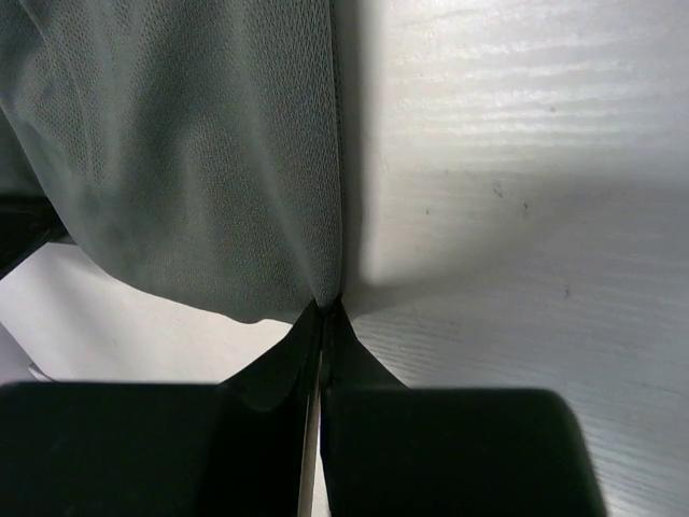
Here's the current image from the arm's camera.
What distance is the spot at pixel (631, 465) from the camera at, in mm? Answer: Close to 117mm.
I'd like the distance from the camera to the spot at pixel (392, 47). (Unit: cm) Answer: Roughly 9.0cm.
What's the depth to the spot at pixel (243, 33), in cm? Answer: 10.3cm or so.
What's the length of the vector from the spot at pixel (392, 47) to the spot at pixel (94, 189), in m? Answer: Estimated: 0.148m.
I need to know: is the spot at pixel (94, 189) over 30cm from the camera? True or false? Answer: false
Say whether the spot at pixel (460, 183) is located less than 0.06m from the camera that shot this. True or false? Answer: false
